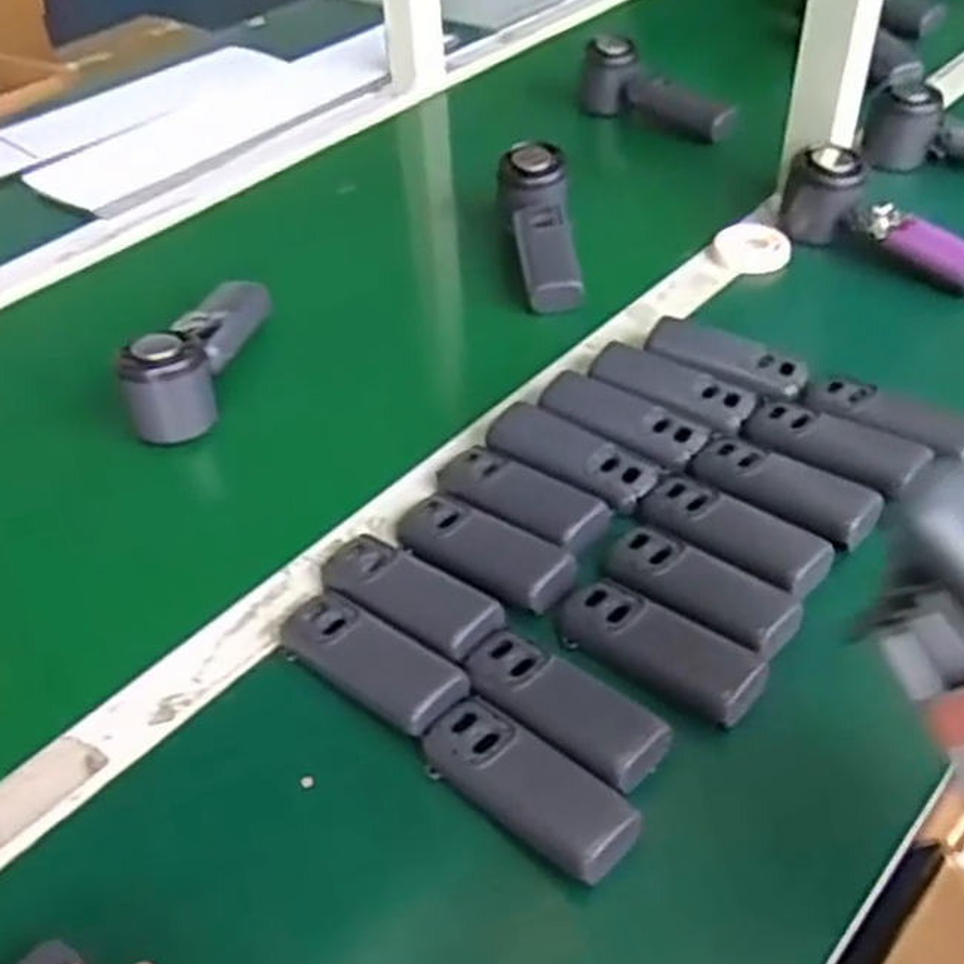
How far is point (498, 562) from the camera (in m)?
0.537
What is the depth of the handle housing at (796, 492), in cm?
55.9
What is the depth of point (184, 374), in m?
0.647
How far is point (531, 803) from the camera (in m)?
0.438
